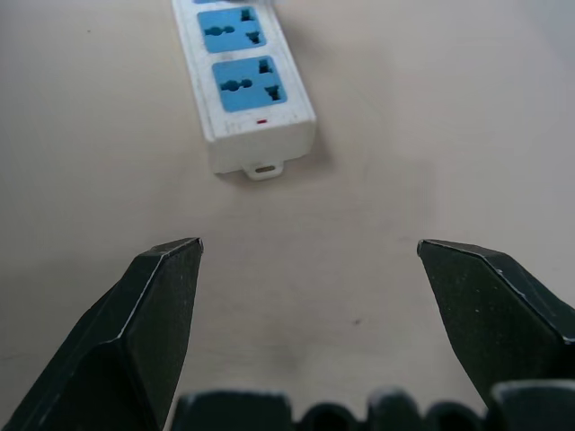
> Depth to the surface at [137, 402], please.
6.4 centimeters
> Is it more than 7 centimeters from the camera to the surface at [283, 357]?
yes
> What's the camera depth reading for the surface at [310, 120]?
17.1 centimeters
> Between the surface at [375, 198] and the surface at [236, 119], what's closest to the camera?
the surface at [236, 119]
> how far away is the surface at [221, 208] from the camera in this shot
18.0 centimeters
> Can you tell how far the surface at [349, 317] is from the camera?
15.9 centimeters
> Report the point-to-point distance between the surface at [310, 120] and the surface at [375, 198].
5.6 centimeters
